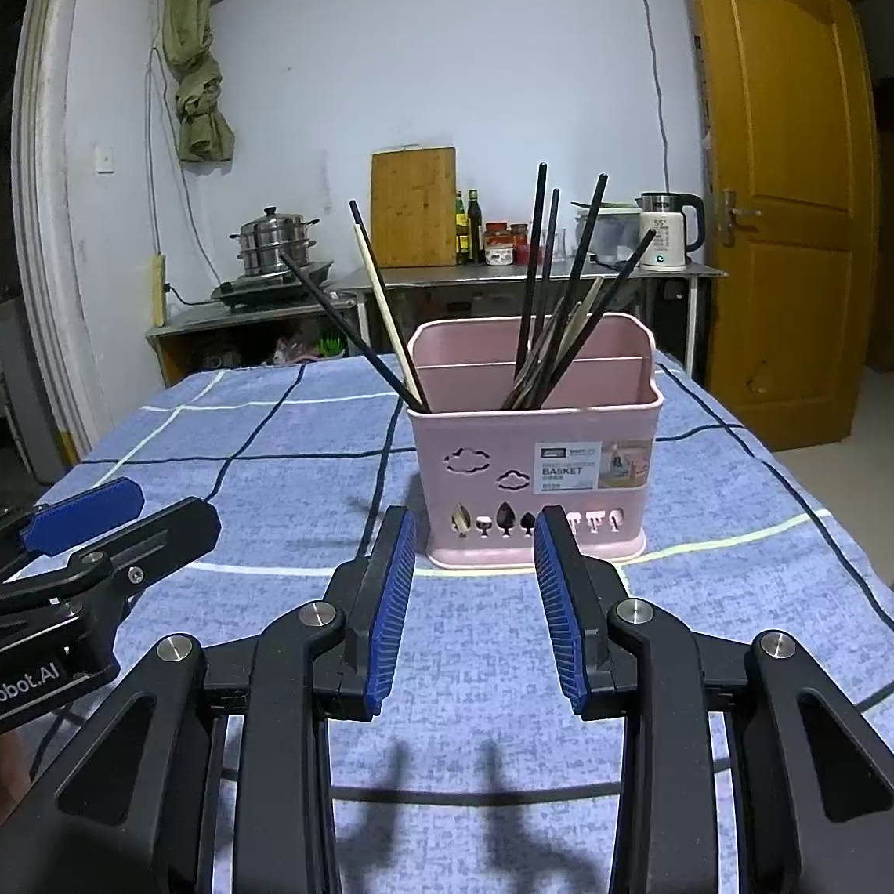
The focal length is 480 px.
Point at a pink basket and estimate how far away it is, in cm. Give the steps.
Location: (533, 472)
Edges: (415, 446), (654, 434)
Size in the image = sqrt((654 - 415)**2 + (446 - 434)**2) = 239 px
True size ~ 13.8 cm
Distance from the camera = focal length * true size / size in the image = 480 * 13.8 / 239 = 27.7 cm
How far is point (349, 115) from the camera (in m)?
1.528
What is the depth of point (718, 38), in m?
1.075
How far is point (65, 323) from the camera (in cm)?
99.1
